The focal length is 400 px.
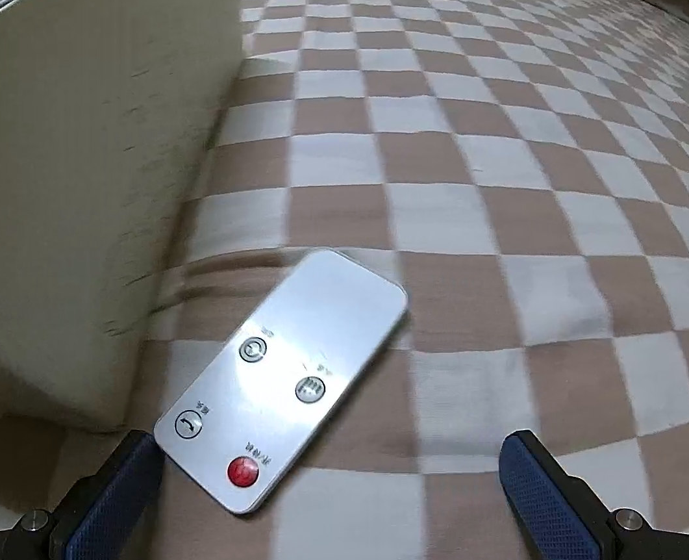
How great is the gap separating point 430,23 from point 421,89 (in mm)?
137

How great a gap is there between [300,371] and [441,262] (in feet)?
0.202

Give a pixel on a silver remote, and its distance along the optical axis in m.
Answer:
(282, 379), 0.107 m

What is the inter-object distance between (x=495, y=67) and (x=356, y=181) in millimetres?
165

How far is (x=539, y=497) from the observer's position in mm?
75

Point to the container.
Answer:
(36,196)

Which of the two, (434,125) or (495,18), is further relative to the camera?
(495,18)

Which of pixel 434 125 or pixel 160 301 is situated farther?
pixel 434 125

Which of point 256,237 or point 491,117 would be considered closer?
point 256,237

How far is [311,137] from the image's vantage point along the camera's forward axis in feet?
0.581

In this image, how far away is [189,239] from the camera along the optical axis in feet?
0.469

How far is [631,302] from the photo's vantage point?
12.6 cm

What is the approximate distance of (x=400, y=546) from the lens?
8.2 centimetres

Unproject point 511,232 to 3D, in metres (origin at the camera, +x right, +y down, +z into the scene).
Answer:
(0.064, -0.019, 0.144)

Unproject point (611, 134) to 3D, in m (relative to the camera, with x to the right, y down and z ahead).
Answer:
(0.163, -0.094, 0.195)

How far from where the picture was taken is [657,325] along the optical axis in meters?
0.120

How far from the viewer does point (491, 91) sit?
21.0 centimetres

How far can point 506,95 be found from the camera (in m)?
0.208

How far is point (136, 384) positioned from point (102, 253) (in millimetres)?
42
